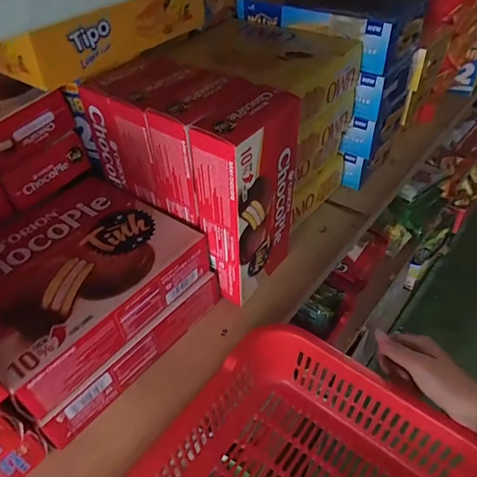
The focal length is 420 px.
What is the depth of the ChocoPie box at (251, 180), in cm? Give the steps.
Opposite edges: (251, 84), (232, 301)
True size: about 25.7 cm
Size in the image = sqrt((251 - 232)^2 + (301 - 84)^2) = 218 px
Depth = focal length * true size / size in the image = 420 * 25.7 / 218 = 49.5 cm
